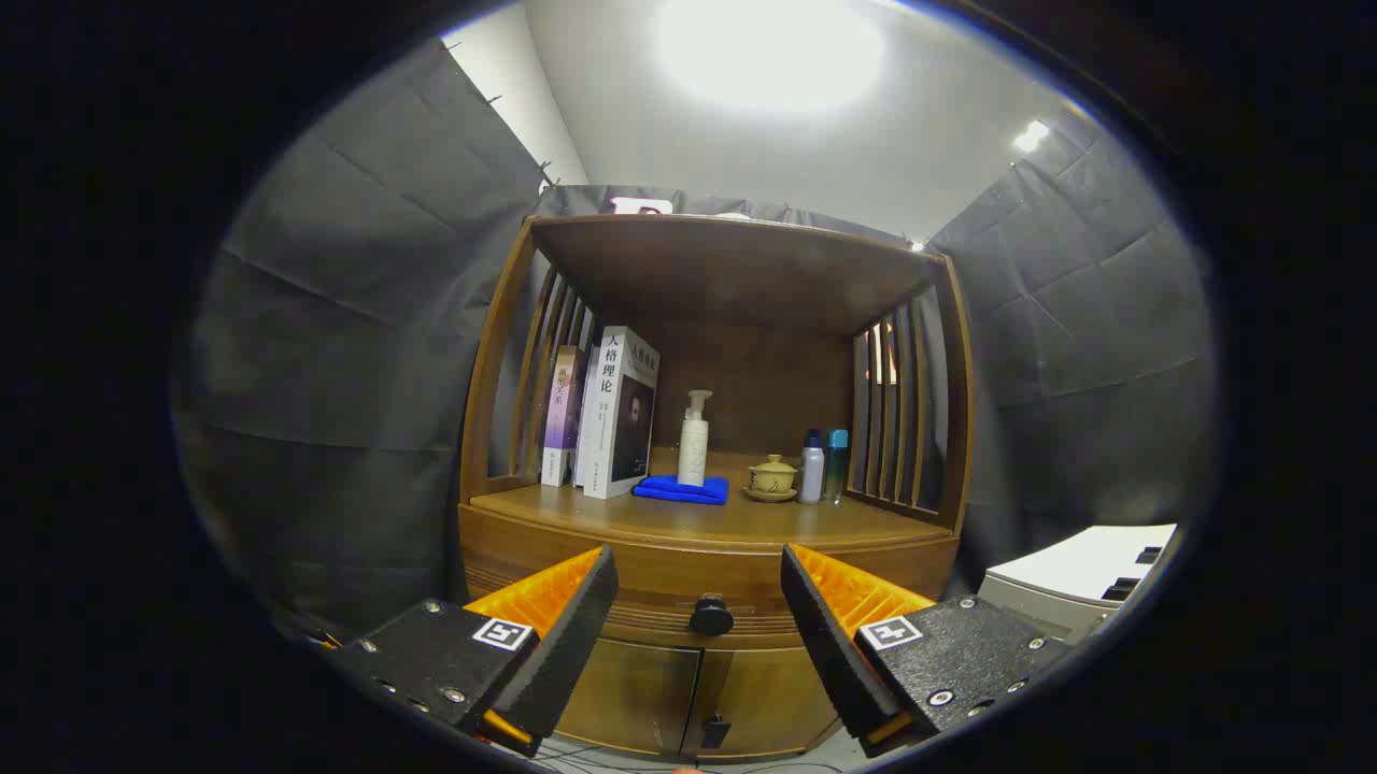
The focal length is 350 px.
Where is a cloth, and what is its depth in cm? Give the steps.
Pixel: (657, 487)
Endpoints: (635, 487), (726, 491)
Apparent size = √((726 - 635)² + (491 - 487)²) = 91 px
True size ≈ 13.4 cm
Distance from the camera = focal length × true size / apparent size = 350 × 13.4 / 91 = 51.5 cm
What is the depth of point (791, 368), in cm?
68.6
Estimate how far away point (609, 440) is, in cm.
45.4
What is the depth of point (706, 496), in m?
0.492
